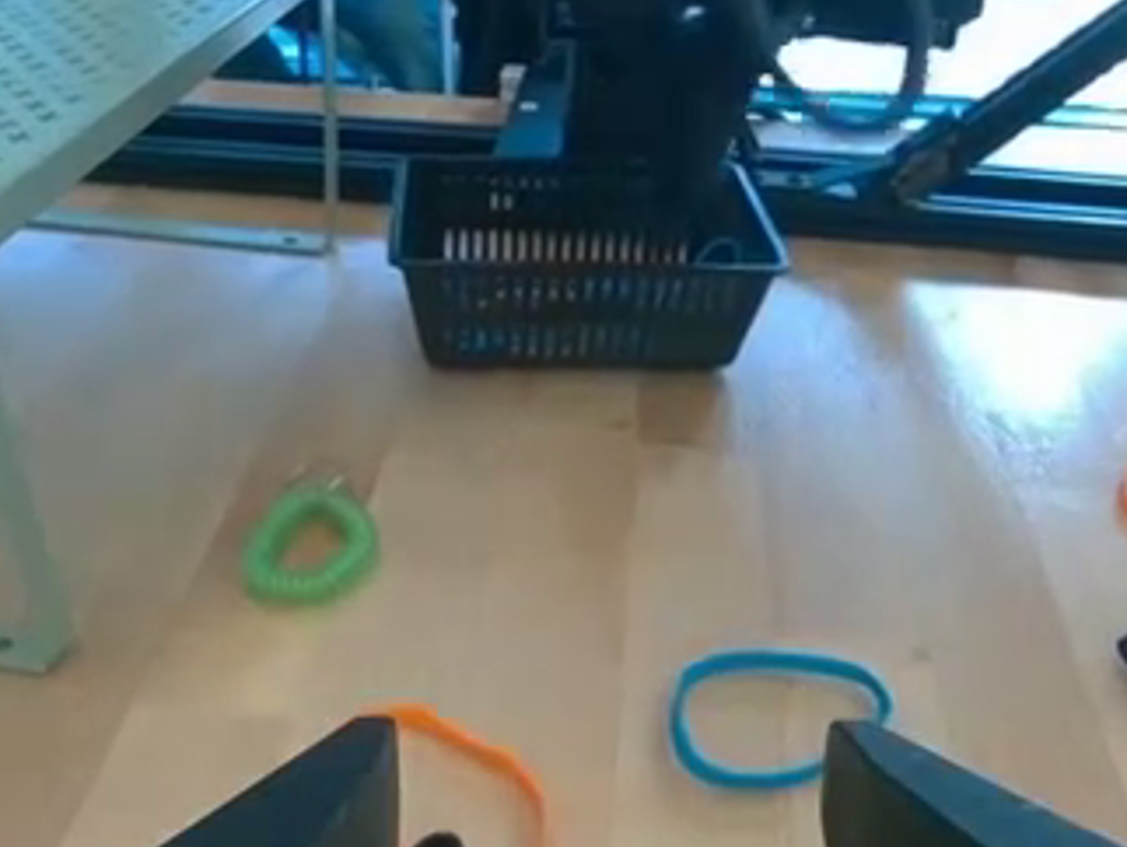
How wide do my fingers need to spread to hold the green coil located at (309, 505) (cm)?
4.3 cm.
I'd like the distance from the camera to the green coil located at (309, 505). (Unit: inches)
15.5 in.
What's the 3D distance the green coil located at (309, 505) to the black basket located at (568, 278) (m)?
0.135 m.
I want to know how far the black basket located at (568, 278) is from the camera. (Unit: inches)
17.1 in.
